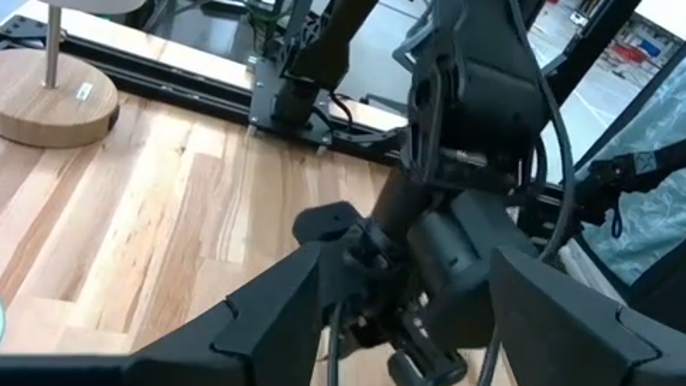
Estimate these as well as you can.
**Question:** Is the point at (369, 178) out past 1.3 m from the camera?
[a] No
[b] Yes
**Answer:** a

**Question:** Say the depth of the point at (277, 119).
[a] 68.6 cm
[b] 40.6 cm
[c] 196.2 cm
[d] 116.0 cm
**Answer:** a

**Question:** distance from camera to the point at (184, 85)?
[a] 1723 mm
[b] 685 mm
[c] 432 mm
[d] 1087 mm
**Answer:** b

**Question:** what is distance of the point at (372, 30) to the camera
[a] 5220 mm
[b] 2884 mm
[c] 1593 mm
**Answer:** b

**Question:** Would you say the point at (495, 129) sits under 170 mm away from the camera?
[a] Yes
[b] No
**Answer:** b

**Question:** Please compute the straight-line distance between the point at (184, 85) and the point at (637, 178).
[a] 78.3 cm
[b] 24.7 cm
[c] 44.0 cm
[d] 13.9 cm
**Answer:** a

